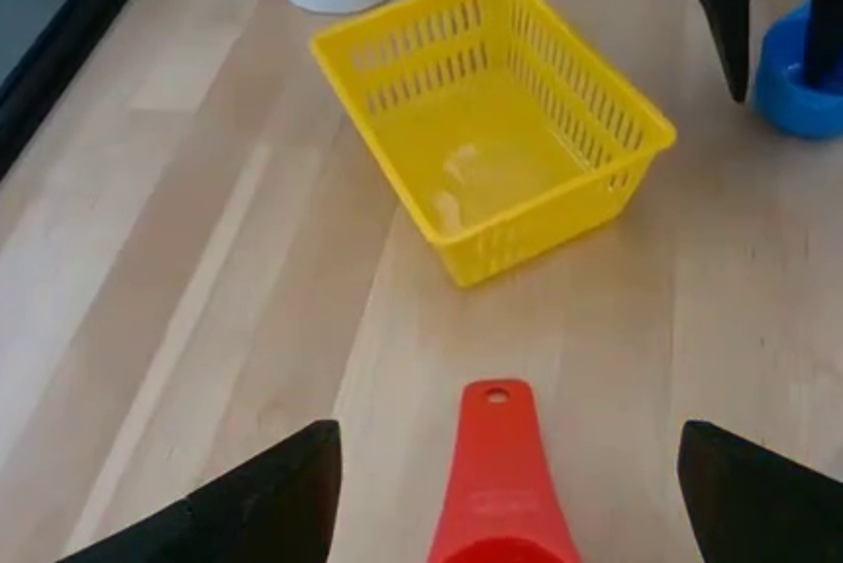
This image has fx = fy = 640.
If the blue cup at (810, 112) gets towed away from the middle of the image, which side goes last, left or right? left
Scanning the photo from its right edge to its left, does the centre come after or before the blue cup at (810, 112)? after
